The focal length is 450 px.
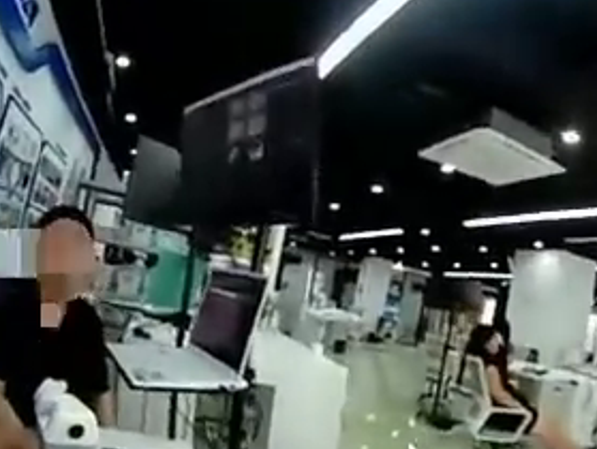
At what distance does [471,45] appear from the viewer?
2.701 meters

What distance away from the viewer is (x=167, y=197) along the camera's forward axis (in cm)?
185.9

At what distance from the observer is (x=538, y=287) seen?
4.521 metres

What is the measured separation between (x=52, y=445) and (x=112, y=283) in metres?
4.843

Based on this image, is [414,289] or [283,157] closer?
[283,157]

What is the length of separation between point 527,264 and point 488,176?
147.9cm

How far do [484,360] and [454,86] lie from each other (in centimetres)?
207.7

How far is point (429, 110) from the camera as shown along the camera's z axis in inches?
145.29

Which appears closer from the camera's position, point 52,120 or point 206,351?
point 206,351

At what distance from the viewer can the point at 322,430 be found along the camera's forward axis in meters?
2.306

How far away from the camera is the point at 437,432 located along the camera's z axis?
156.72 inches

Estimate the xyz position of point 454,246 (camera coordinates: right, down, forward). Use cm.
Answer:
(180.2, 24.9, 499.3)

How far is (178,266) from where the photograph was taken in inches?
71.52

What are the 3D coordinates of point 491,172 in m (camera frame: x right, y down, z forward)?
(1.684, -0.497, 3.729)

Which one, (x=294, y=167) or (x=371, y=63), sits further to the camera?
(x=371, y=63)

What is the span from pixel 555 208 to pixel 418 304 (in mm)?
1898

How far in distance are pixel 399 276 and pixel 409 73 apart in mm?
2469

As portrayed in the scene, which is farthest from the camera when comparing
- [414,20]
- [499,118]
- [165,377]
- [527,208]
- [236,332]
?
[527,208]

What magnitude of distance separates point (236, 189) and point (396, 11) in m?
1.618

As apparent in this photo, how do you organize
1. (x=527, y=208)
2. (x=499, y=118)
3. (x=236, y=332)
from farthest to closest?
1. (x=527, y=208)
2. (x=499, y=118)
3. (x=236, y=332)

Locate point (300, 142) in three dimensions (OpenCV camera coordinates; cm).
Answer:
(0.0, -16.9, 92.2)

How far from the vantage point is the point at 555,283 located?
4.456 meters

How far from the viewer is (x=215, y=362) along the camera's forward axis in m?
1.053
